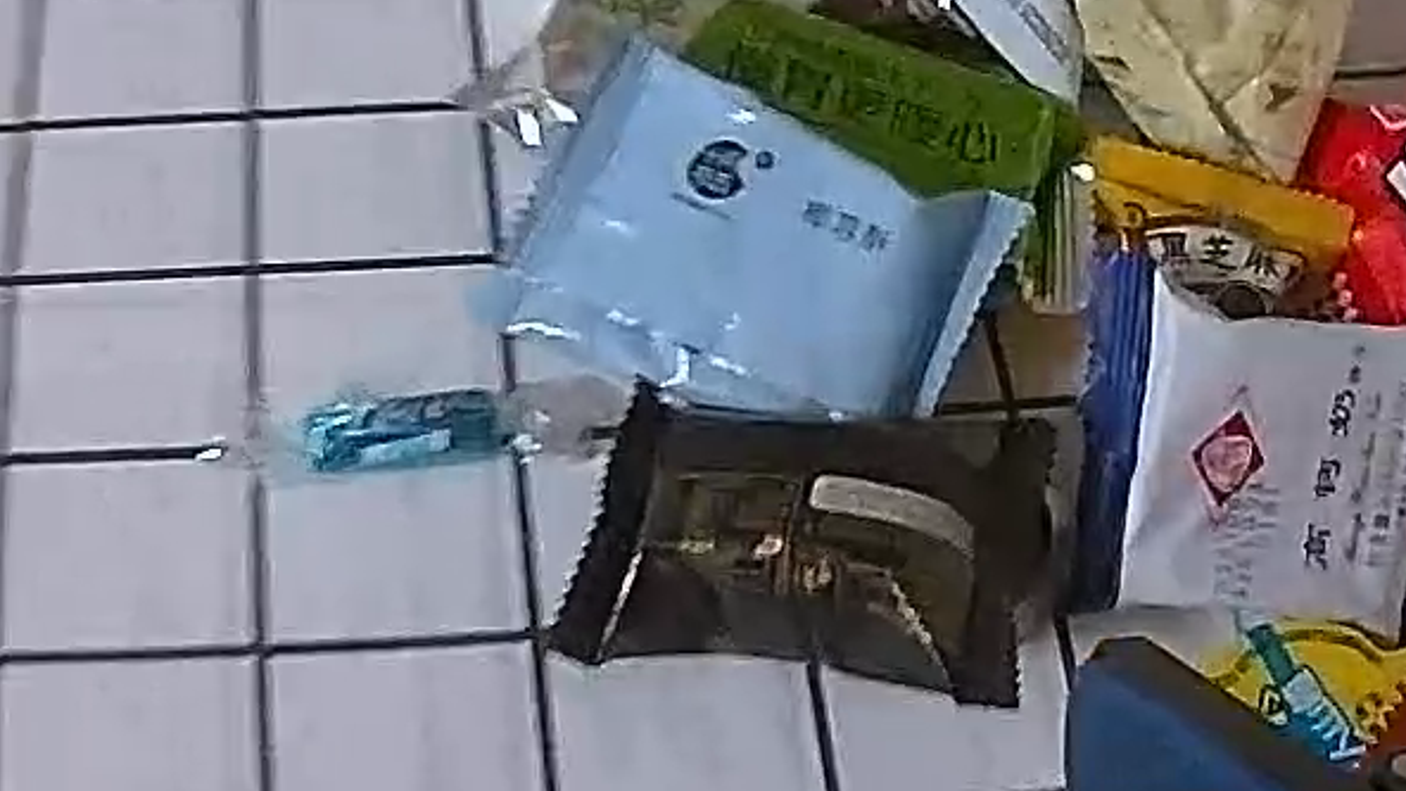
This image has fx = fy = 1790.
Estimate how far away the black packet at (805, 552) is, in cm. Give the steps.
Real size ≈ 4.0 cm
Edges: (793, 661), (820, 418)
Size in pixels = sqrt((820 - 793)^2 + (661 - 418)^2) = 244 px
Depth = focal length * real size / size in pixels = 1790 * 4.0 / 244 = 29.3 cm
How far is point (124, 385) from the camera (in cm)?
32.2
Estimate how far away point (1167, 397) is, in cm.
29.1
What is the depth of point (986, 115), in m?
0.340
